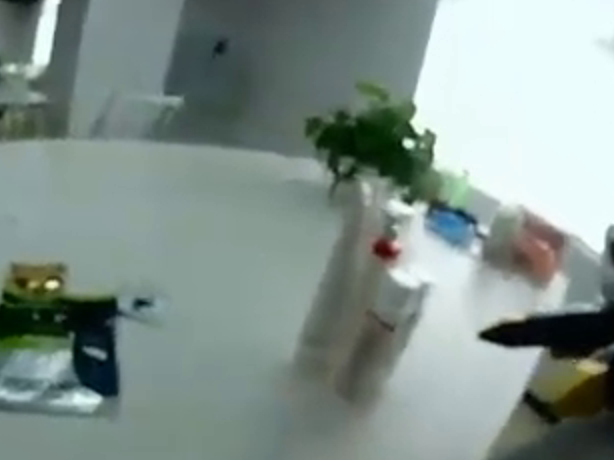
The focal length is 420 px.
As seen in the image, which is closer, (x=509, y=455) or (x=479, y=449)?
(x=479, y=449)

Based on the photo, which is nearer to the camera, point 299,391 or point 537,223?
point 299,391

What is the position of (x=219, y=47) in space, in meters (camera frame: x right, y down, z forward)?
(-0.662, -1.635, 3.464)

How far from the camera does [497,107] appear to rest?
7.619 feet

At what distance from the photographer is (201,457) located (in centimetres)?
25.3

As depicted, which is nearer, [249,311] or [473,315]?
[249,311]

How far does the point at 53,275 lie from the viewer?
396 millimetres

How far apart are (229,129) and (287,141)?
0.599 metres

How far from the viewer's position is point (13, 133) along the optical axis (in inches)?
109.61

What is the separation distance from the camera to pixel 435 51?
2495mm

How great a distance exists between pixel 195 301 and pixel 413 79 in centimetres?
256.0

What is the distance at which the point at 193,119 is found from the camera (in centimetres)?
372.1

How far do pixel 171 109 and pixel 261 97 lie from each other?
74.39 inches

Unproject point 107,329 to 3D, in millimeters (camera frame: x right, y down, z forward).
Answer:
(-177, 85, 340)

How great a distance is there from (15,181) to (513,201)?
2.426 m

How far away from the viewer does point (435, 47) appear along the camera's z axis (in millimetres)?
2493

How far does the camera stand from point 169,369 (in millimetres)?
327

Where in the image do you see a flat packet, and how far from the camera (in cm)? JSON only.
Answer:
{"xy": [43, 355], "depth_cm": 27.8}
